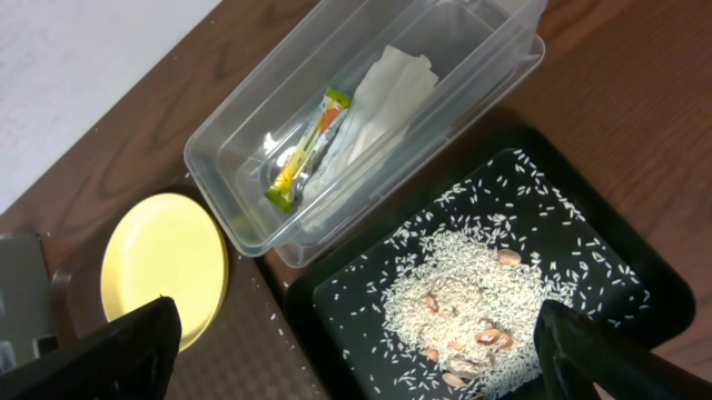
deeper of the spot at pixel <643, 179> and the spot at pixel <125, 257>	The spot at pixel <125, 257>.
farther-by the spot at pixel <198, 39> vs the spot at pixel <516, 180>	6.5 inches.
the spot at pixel <576, 92> distance from lens	12.3 inches.
real distance the spot at pixel <643, 179> to the spot at pixel <125, 257>	21.8 inches.
depth reading for the spot at pixel <235, 301>	15.6 inches.
estimated depth of the spot at pixel <398, 216>	13.7 inches.
